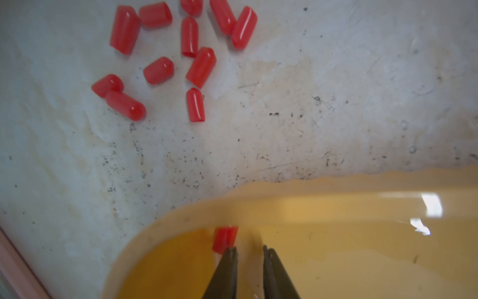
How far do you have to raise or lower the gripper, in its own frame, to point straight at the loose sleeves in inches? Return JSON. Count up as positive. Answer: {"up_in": 3.4}
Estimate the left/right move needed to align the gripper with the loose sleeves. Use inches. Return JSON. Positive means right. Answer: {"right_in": -0.9}
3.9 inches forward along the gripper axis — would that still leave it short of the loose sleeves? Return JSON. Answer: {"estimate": false}
